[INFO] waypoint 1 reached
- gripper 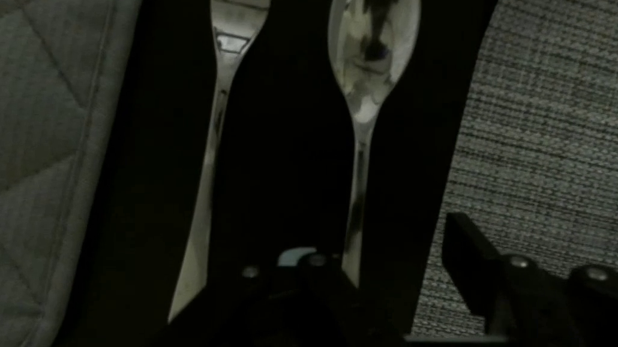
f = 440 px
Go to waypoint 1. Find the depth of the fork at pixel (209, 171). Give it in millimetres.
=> 171
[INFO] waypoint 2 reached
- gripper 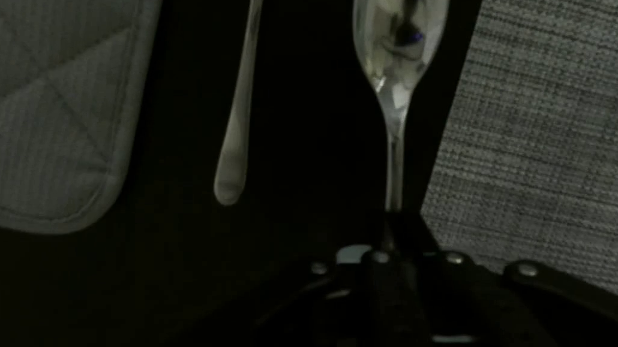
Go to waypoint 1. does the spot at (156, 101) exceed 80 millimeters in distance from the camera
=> Yep.
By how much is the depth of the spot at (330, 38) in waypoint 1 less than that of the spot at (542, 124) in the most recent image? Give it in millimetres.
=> 37
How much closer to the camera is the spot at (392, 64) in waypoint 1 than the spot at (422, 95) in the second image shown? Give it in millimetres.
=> 33
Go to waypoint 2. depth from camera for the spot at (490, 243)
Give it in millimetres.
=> 217
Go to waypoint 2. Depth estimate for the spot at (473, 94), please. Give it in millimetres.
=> 201
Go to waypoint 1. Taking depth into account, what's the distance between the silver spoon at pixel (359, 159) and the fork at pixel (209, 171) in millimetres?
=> 59
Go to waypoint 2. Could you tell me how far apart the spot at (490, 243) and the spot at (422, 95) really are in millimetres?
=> 82
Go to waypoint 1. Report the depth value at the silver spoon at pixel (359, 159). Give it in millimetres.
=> 173
